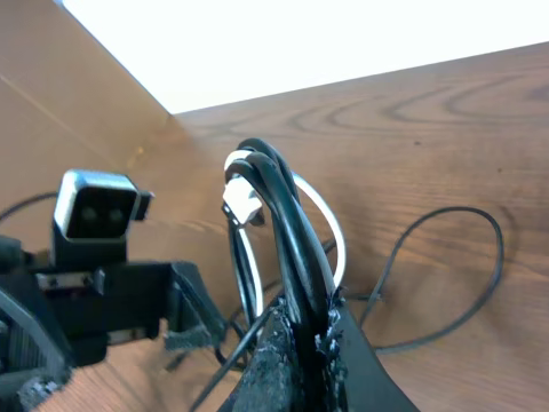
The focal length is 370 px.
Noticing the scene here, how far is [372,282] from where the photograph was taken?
0.410 metres

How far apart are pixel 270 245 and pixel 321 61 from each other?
1.197 feet

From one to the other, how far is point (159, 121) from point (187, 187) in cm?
38.1

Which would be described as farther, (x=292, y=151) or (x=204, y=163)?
(x=204, y=163)

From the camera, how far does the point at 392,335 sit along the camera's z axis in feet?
1.188

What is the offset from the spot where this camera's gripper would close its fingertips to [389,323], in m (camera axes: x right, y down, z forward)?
(0.111, 0.085, 0.277)

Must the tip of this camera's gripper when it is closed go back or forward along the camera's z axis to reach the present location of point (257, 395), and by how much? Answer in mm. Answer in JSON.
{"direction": "back", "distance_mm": 34}

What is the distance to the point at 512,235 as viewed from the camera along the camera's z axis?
0.351 metres

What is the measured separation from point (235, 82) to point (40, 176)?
0.488m

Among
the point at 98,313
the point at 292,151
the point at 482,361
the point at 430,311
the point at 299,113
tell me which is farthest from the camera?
the point at 299,113

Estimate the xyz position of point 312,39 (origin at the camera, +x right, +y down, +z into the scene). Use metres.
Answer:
(0.068, -0.293, 0.646)

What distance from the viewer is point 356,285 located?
1.374ft

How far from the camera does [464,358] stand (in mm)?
314

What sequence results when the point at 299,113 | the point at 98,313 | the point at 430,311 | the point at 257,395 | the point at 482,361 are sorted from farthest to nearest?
the point at 299,113 → the point at 430,311 → the point at 482,361 → the point at 98,313 → the point at 257,395

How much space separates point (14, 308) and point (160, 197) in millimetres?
630

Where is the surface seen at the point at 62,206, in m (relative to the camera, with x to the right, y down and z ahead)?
(-0.138, 0.000, 0.250)

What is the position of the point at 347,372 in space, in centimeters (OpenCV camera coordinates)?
(1.3, 2.9, 6.3)

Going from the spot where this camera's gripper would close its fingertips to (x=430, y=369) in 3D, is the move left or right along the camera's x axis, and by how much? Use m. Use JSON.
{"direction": "right", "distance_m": 0.135}

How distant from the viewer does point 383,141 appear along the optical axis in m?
0.532

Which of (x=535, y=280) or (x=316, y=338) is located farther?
(x=535, y=280)

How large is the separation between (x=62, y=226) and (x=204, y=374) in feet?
0.978

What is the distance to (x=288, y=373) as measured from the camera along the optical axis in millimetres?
67

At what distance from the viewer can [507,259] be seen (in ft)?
1.119

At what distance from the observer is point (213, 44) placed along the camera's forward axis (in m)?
0.773

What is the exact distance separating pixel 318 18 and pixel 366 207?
1.116 feet

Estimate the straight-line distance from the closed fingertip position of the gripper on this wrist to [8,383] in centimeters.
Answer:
18.6

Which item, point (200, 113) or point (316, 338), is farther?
point (200, 113)
